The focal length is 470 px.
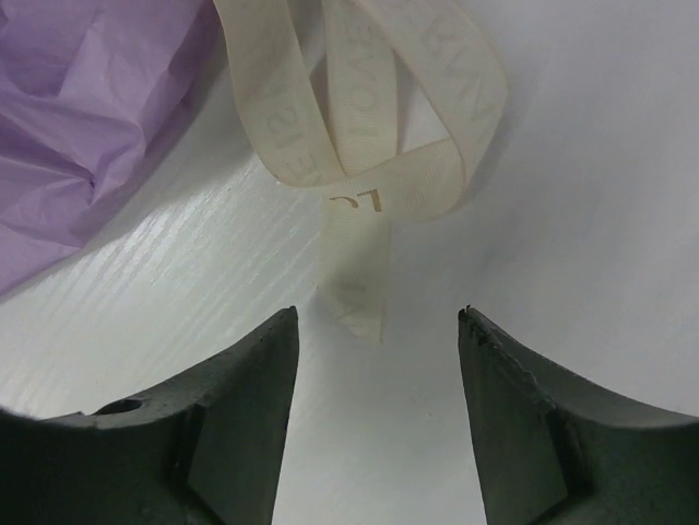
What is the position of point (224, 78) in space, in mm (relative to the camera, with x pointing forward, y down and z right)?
(153, -58, -39)

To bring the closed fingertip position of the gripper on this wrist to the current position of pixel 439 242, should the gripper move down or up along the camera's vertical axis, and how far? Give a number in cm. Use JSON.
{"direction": "up", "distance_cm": 2.4}

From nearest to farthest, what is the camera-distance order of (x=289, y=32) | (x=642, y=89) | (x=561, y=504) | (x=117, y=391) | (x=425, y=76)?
(x=561, y=504)
(x=425, y=76)
(x=289, y=32)
(x=642, y=89)
(x=117, y=391)

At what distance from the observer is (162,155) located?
0.517 feet

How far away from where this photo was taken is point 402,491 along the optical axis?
7.20 inches

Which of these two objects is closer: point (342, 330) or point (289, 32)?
point (289, 32)

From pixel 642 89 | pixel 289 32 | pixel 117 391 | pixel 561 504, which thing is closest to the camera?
pixel 561 504

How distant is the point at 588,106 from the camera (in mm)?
153

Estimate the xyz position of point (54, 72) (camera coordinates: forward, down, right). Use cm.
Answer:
(11.7, -4.5, -7.0)

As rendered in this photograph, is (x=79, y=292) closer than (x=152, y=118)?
No

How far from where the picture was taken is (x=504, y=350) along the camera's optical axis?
0.338ft

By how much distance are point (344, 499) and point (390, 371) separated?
5.6 centimetres

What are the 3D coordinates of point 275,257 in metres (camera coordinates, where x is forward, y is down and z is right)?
(0.164, -0.002, -0.025)

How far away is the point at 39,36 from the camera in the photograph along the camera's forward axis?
120 mm

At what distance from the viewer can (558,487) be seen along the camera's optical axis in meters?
0.064

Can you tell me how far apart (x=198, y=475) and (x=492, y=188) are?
127mm

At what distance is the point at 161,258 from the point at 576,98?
0.150m

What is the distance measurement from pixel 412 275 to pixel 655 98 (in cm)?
10.2

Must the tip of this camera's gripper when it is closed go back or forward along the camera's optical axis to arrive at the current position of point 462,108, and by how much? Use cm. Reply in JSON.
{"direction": "back", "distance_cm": 3.9}

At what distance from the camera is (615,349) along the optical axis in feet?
0.561

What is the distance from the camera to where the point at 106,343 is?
6.72 inches

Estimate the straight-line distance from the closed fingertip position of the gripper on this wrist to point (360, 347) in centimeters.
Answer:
2.6

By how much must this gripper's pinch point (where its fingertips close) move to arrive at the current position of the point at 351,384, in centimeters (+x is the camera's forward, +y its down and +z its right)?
(2.5, 2.7, -0.8)

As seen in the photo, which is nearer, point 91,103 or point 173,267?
point 91,103

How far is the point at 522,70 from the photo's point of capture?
0.496 feet

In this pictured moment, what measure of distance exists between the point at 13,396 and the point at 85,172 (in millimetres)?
98

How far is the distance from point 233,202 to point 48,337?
3.17 inches
